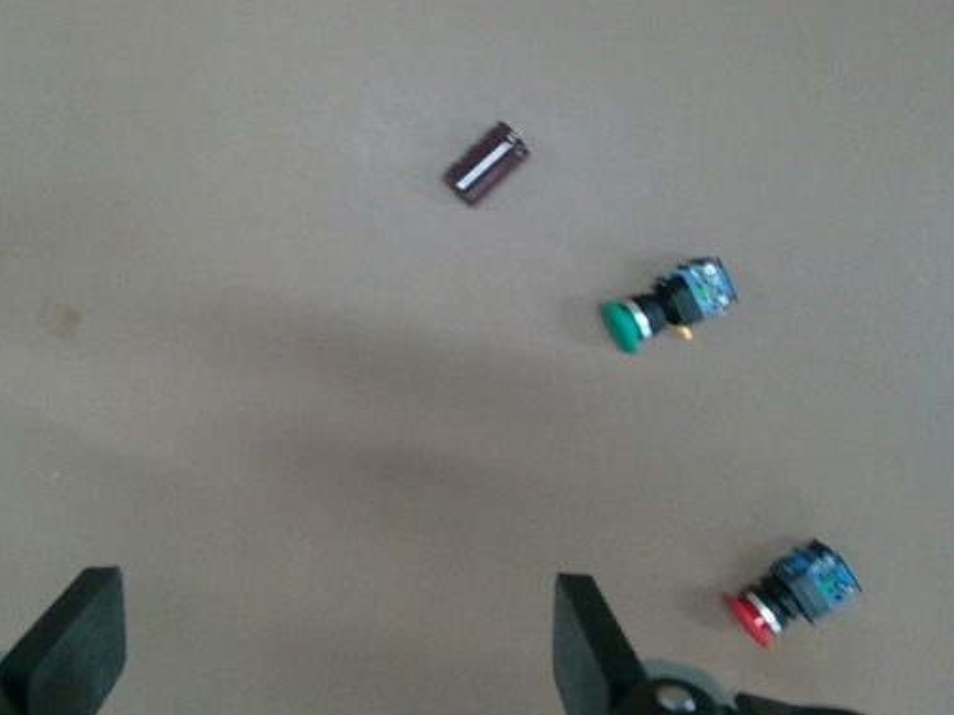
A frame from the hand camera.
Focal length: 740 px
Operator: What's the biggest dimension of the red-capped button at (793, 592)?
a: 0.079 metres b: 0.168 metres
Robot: a
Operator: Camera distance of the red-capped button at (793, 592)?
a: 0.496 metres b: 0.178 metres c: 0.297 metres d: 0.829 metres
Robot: a
